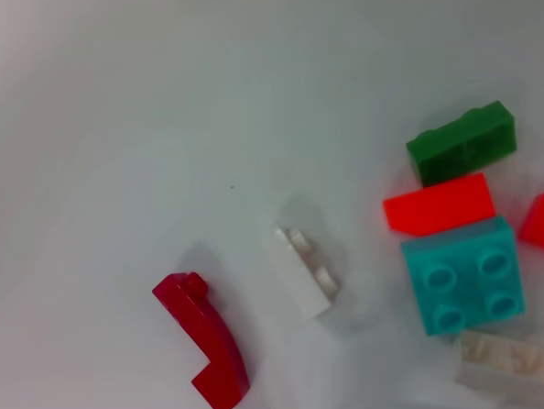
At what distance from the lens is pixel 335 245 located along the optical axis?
0.627 feet

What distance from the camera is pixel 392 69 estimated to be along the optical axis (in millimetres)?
193

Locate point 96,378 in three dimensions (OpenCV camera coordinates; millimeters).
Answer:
(-63, 62, 201)

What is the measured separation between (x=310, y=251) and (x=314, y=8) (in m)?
0.09

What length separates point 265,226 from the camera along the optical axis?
0.20 m

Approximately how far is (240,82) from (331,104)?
0.113 feet

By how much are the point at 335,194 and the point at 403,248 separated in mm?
32

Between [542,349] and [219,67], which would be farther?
[219,67]

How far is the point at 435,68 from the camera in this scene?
19.1cm

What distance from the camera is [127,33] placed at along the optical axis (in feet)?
0.69

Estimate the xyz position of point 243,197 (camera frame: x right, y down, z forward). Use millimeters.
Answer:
(-10, -2, 198)

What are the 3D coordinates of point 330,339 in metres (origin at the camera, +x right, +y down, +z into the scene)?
(0.020, 0.046, 0.189)

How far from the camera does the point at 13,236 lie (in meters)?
0.21

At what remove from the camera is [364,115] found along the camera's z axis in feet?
0.63

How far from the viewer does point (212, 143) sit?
20.1 centimetres

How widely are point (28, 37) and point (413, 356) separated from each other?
185mm

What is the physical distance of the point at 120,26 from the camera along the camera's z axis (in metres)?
0.21

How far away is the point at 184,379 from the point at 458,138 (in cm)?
12.3

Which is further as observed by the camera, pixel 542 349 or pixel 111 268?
pixel 111 268

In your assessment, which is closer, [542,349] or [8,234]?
[542,349]
